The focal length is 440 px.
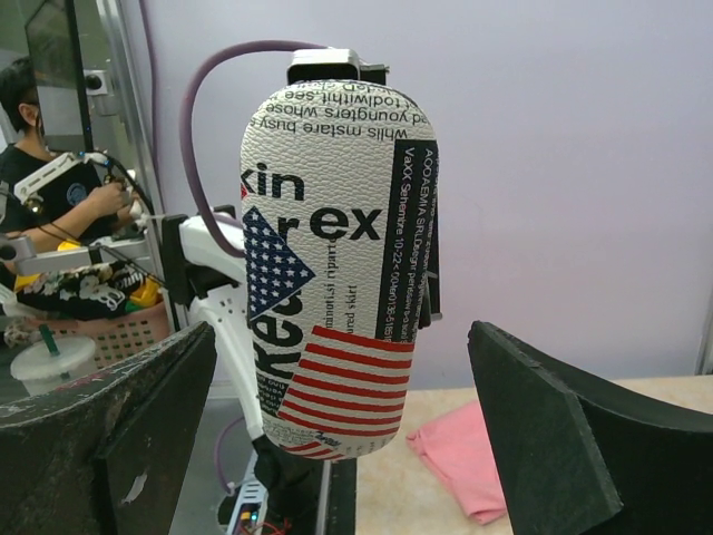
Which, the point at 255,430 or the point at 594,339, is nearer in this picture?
the point at 255,430

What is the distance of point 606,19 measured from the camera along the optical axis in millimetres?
657

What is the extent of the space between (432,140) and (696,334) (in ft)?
3.196

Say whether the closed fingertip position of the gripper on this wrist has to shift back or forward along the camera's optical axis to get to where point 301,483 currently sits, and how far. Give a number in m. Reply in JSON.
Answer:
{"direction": "forward", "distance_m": 0.404}

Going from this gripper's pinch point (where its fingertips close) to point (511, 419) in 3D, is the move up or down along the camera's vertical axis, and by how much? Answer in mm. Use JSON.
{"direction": "down", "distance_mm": 18}

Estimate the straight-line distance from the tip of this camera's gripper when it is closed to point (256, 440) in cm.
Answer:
44.8

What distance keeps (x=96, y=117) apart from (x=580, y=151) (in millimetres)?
798

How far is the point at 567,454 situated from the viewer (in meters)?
0.084

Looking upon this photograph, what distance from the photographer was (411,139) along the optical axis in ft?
0.402

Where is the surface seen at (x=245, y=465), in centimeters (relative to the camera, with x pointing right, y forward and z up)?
(-17.6, 68.9, -30.8)

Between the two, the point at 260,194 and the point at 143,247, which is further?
the point at 143,247

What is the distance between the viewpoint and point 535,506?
3.86 inches

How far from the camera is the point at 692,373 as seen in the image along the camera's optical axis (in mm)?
867

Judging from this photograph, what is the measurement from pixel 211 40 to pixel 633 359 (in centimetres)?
96.8

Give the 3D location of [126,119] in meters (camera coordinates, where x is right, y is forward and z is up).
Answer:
(-0.378, 0.710, 0.248)

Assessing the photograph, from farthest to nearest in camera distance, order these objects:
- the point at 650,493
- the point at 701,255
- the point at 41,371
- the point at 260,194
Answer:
the point at 701,255 → the point at 41,371 → the point at 260,194 → the point at 650,493

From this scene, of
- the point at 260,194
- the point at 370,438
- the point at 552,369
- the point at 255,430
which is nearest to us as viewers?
the point at 552,369

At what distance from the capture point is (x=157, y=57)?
0.696m

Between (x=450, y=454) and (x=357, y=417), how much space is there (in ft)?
1.787

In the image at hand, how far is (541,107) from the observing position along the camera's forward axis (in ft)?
2.308

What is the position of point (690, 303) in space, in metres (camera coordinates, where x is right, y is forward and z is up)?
(0.632, 0.817, -0.062)

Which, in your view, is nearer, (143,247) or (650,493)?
(650,493)

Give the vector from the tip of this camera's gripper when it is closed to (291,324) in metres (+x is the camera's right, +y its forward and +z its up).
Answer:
(-0.018, 0.000, 0.002)

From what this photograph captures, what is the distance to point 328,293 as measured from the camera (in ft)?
0.463

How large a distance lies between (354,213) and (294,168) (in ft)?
0.070

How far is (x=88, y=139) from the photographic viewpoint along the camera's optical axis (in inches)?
24.17

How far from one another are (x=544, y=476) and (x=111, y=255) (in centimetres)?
85.9
